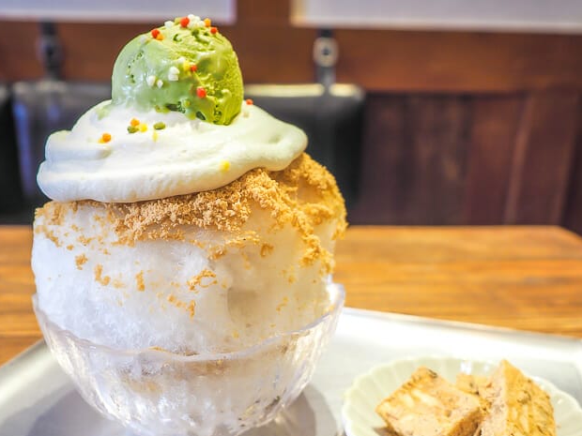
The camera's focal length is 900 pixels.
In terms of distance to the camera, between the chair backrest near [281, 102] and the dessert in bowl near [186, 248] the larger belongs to the chair backrest.
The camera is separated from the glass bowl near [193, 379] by 36.3cm.
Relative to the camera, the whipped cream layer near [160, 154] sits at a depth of 36.0cm.
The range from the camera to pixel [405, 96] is 99.4cm.
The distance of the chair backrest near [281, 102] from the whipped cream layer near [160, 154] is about 56.9cm.
